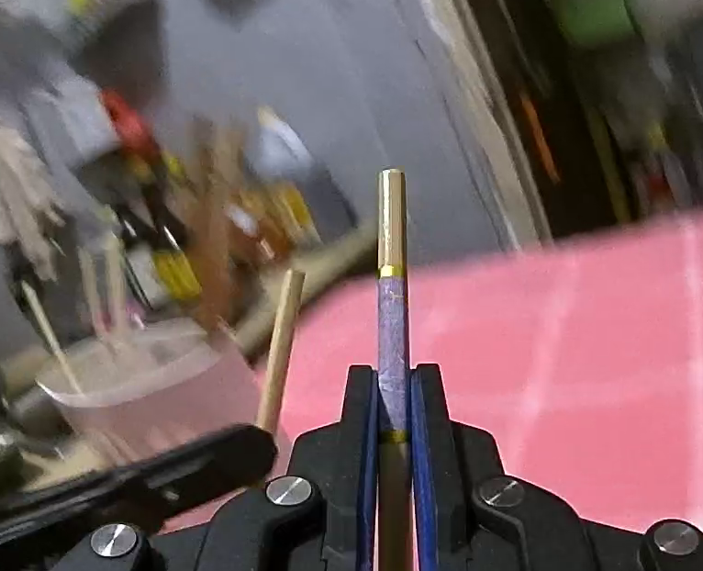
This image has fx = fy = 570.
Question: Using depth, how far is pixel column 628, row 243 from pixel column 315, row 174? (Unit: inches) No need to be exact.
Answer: Best guess: 23 inches.

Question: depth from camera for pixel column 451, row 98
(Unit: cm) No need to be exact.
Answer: Estimated at 83 centimetres.

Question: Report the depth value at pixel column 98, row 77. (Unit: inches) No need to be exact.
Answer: 44 inches from the camera.

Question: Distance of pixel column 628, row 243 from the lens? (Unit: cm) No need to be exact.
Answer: About 45 centimetres from the camera.

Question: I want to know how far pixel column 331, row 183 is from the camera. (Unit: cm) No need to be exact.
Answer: 94 centimetres.

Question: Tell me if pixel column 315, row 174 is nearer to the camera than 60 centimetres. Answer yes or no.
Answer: No.

